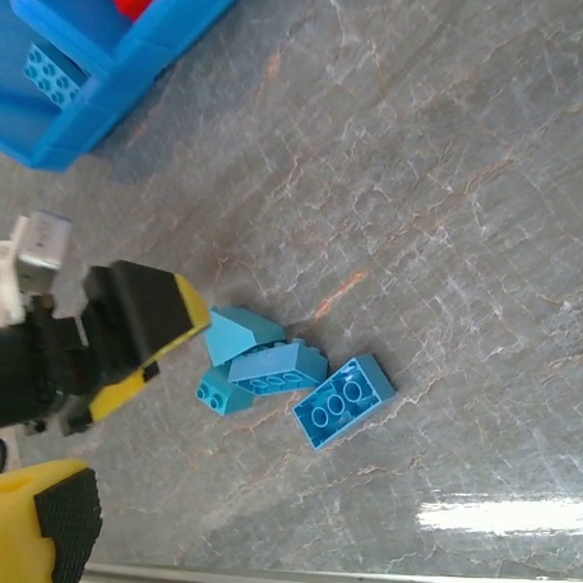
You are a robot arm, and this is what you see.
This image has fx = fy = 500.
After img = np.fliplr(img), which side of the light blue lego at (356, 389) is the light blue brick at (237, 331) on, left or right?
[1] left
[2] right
[2] right
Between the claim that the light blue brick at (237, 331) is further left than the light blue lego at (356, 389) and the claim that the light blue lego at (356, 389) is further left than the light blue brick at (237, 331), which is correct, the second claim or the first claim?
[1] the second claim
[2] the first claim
[2] the first claim
